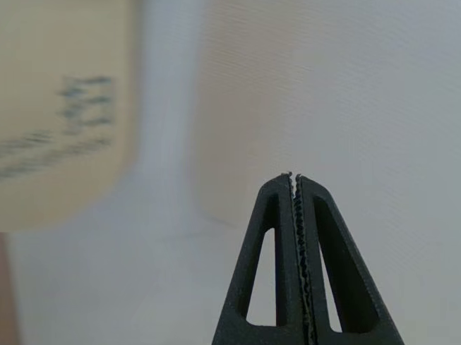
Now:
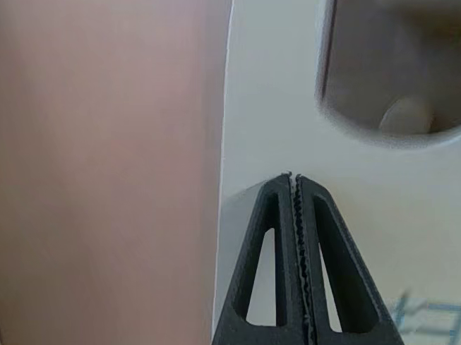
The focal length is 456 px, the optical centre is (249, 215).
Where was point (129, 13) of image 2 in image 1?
out of view
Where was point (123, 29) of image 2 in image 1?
out of view
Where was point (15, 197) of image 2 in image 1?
out of view
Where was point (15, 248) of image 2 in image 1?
out of view
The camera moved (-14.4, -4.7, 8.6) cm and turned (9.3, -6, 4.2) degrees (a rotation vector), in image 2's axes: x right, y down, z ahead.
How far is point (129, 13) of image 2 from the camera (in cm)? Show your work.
Same point in image 1: out of view, so can't triangulate
Depth by eye ≈ 28.5 cm
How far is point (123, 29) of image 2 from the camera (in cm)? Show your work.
Same point in image 1: out of view, so can't triangulate
Depth by eye ≈ 29.2 cm
